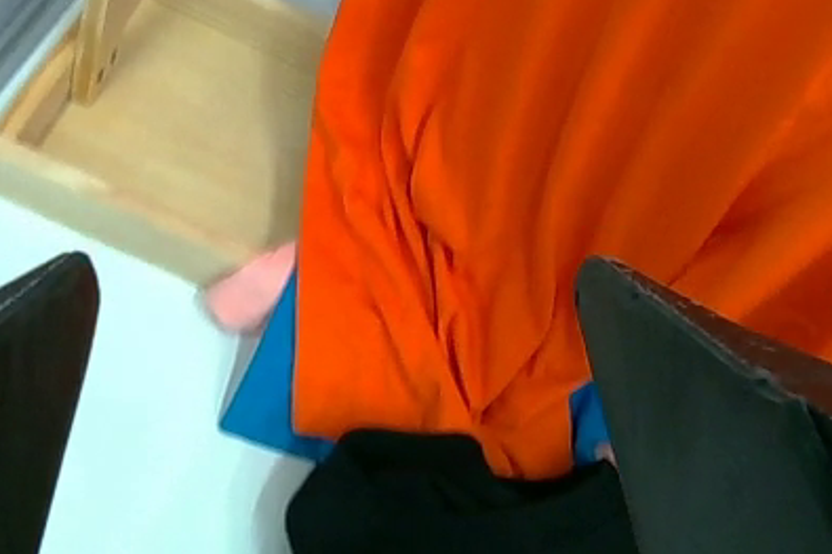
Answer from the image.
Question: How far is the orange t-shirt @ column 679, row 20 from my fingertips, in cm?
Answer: Roughly 28.2 cm.

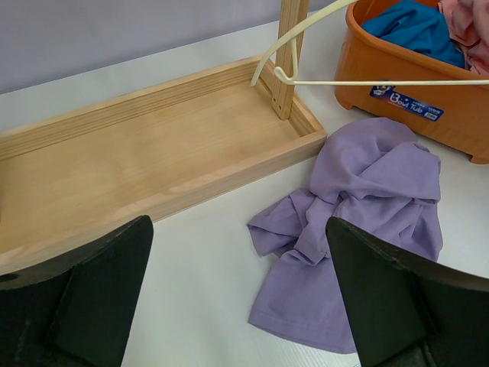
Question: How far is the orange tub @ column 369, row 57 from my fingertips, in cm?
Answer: Roughly 44.6 cm.

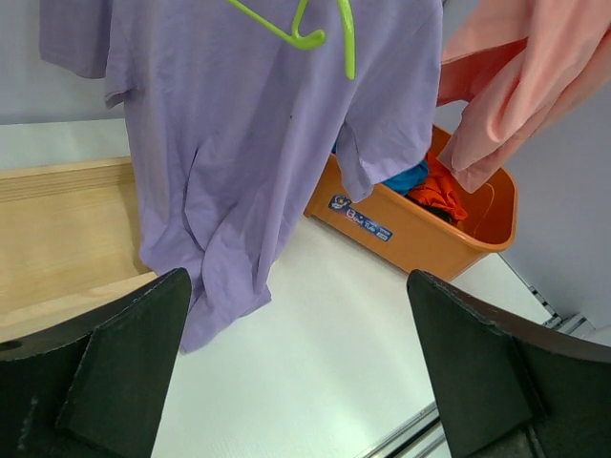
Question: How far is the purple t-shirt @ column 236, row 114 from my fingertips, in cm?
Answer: Roughly 36.9 cm.

